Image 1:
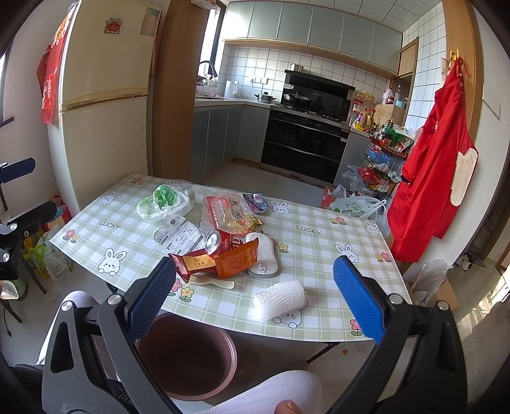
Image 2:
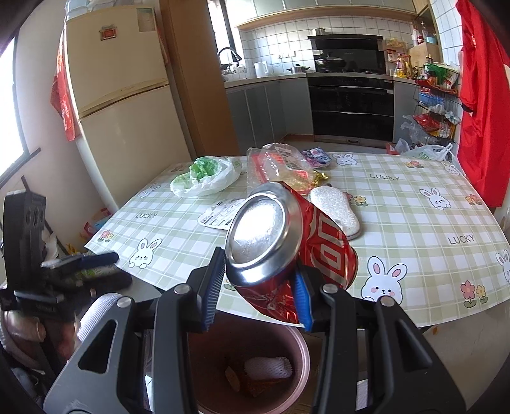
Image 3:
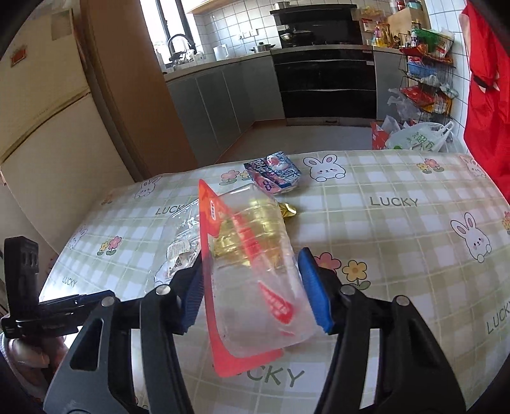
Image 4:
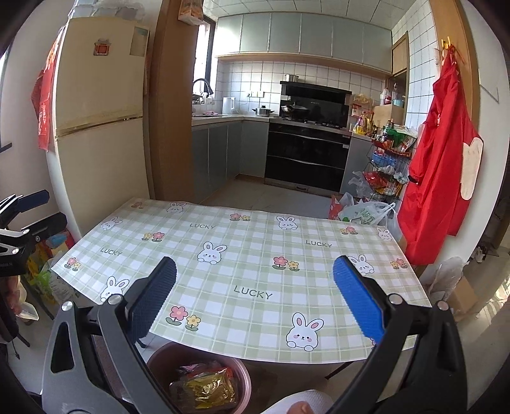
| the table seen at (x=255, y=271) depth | 52 cm |
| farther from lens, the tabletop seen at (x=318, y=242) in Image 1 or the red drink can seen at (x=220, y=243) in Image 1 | The tabletop |
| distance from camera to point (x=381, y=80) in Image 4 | 180 cm |
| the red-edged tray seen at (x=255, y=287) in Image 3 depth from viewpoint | 11 cm |
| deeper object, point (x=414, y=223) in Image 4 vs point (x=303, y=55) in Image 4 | Point (x=303, y=55) in Image 4 |
